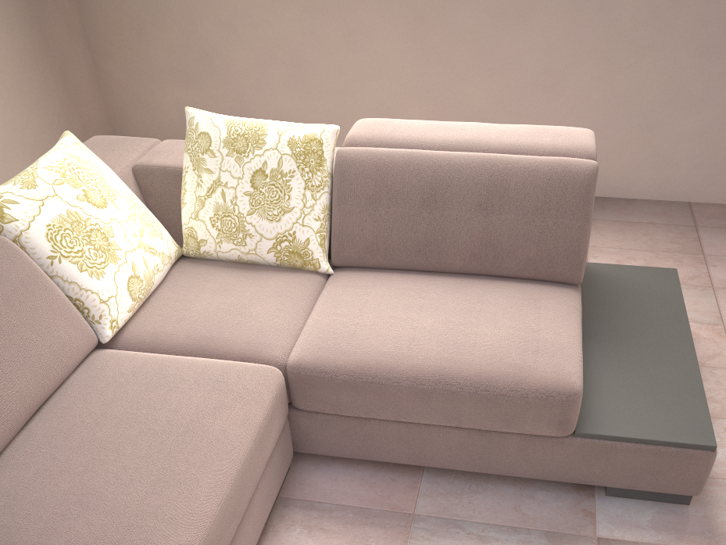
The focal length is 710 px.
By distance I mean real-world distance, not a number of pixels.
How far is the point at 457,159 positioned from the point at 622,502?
1113 mm

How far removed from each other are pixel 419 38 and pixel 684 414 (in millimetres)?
2343

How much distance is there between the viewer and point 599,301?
240cm

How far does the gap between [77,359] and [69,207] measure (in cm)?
41

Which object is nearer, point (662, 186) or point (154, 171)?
point (154, 171)

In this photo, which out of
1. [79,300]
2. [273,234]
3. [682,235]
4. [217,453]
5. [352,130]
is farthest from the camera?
[682,235]

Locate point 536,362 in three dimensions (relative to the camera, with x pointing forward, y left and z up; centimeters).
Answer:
(184, -45, -22)

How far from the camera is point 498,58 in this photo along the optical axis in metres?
3.60

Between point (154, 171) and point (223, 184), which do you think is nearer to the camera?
point (223, 184)

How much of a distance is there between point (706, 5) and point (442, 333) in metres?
2.21

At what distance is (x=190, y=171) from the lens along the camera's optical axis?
2.39 metres

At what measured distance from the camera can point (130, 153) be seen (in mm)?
2665

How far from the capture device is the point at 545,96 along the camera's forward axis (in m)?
3.62

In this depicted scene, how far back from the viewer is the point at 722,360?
2469 mm

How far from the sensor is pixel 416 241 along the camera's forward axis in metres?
2.25

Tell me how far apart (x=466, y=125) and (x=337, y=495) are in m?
1.25

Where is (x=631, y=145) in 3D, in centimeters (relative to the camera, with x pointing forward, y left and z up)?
(362, -128, 59)

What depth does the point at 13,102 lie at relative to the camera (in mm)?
3441

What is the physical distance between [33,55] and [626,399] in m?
3.02

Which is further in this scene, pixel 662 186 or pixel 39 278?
pixel 662 186

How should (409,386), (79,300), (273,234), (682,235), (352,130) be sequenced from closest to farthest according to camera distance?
(409,386)
(79,300)
(273,234)
(352,130)
(682,235)

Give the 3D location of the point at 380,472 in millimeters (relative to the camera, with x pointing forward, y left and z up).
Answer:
(2034, -50, -577)

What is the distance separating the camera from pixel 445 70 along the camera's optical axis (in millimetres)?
3675
